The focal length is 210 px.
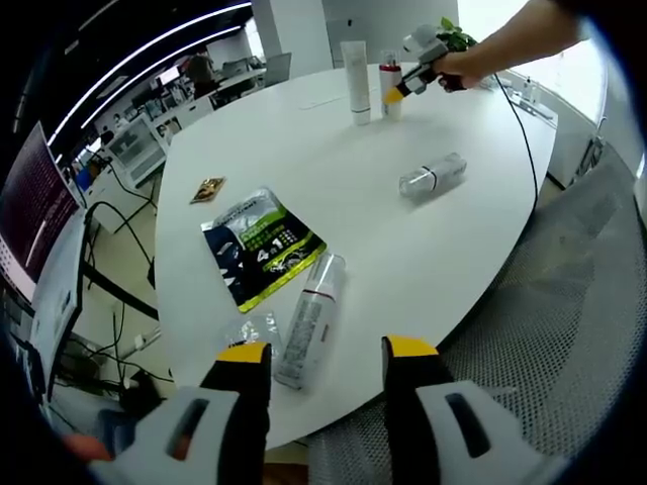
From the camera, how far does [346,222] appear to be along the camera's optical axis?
25.2cm

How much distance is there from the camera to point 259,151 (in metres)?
0.397

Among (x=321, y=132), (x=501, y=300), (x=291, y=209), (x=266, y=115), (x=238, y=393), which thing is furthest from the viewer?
(x=266, y=115)

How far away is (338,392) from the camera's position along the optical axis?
149mm

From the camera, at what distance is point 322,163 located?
1.082 feet

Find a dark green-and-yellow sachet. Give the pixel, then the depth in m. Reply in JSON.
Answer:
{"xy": [261, 246], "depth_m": 0.246}

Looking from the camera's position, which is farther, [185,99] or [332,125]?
[185,99]

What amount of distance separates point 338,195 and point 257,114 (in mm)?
507

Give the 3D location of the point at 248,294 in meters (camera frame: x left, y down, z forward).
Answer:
(0.085, 0.056, 0.213)

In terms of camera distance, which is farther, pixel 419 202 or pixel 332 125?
pixel 332 125

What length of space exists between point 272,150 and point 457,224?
0.354m

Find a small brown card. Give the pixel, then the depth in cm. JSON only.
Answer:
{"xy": [207, 189], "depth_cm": 34.6}

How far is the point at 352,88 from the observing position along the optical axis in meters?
0.331

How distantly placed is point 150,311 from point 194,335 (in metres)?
0.551

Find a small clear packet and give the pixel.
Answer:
(253,328)

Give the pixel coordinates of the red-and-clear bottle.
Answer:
(389,86)

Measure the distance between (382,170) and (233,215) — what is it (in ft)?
0.757

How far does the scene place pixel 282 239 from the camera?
247mm

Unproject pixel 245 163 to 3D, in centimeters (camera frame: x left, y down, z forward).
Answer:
(16.1, -15.7, 37.8)

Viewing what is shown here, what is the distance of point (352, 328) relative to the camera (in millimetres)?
182

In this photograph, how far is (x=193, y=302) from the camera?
0.715ft
